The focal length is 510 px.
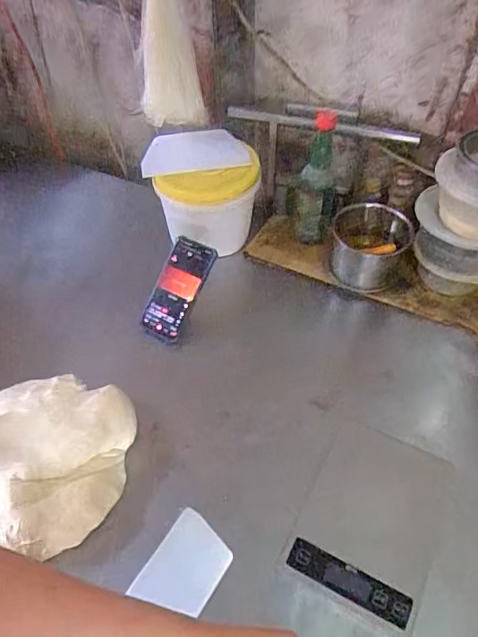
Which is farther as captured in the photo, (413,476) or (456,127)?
(456,127)

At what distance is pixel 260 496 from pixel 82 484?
0.738ft

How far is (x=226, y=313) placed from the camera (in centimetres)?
93.3

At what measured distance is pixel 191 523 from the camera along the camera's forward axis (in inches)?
25.72

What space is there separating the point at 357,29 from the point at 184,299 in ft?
1.770

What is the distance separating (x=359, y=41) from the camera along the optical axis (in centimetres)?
88.2

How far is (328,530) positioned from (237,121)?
70.3 cm

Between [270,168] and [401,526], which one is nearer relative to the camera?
[401,526]

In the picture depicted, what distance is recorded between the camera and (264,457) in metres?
0.711

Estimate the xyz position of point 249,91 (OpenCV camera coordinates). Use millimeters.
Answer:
(21, -454, 1026)

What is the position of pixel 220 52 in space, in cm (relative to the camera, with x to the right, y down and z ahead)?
(-3.4, -49.3, 94.9)

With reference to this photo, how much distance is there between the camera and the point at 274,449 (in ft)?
2.371

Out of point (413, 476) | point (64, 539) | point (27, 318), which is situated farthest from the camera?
point (27, 318)

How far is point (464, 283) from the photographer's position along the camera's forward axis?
2.869ft

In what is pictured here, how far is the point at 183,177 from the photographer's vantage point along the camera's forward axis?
881 millimetres

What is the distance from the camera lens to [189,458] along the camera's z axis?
0.720 metres

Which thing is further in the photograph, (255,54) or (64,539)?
(255,54)

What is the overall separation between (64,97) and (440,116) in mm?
779

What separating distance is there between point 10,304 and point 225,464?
569 mm

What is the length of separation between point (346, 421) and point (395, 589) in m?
0.228

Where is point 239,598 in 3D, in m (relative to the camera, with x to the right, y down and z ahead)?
(0.001, 0.324, 0.593)

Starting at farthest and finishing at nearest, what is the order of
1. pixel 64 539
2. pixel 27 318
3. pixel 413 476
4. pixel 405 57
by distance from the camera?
pixel 27 318 > pixel 405 57 > pixel 413 476 > pixel 64 539

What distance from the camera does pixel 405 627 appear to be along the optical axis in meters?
0.570
